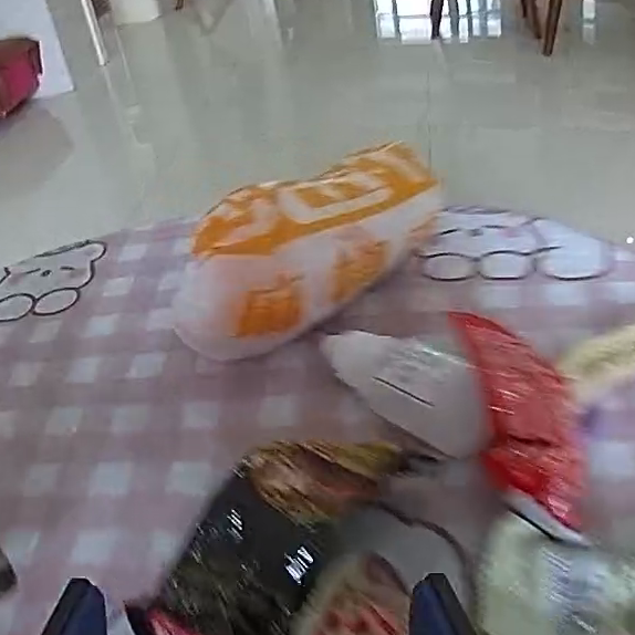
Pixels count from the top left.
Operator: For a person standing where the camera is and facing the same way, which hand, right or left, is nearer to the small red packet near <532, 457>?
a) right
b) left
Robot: a) right
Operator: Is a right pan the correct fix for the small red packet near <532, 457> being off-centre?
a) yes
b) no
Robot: a) yes
